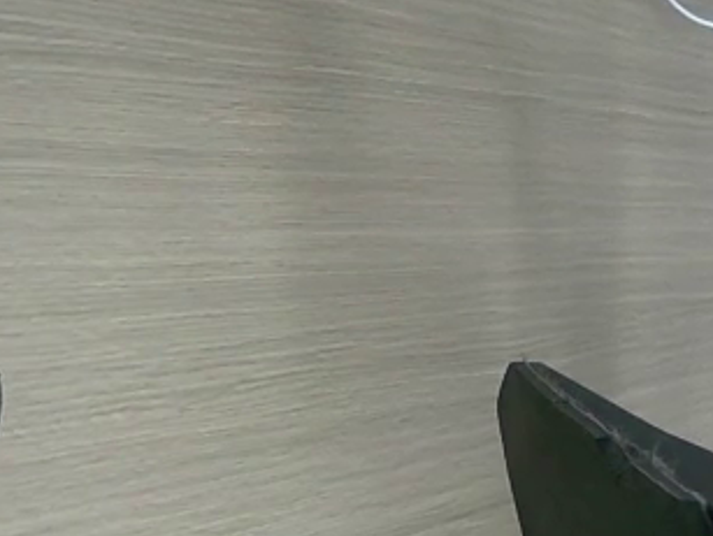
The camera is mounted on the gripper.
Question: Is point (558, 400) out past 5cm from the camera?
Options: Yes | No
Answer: Yes

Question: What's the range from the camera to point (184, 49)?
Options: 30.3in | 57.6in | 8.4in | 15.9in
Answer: 15.9in

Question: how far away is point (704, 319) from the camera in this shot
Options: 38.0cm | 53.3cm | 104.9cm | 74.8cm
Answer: 74.8cm

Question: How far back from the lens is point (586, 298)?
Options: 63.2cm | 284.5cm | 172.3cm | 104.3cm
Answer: 63.2cm

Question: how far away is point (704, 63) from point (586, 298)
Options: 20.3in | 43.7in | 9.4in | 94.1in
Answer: 9.4in

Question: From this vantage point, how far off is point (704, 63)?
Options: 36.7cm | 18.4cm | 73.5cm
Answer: 73.5cm

